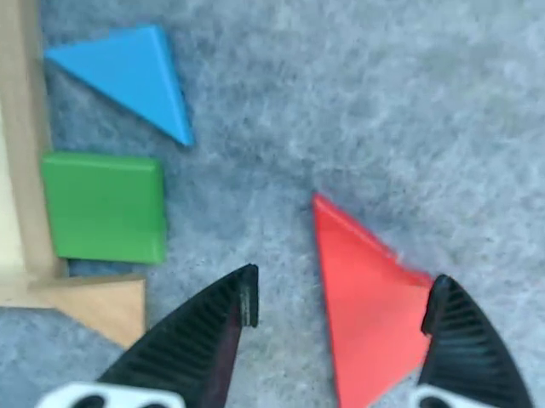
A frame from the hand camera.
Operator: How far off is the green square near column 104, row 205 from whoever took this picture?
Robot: Looks like 127 mm.
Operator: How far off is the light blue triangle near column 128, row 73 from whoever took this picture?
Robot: Looks like 113 mm.
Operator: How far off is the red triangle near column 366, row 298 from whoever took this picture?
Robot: Looks like 142 mm.
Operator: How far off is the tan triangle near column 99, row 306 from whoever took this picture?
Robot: Looks like 139 mm.
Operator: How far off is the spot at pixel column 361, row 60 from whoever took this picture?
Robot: Looks like 116 mm.
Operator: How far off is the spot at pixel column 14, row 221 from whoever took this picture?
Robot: Looks like 133 mm.
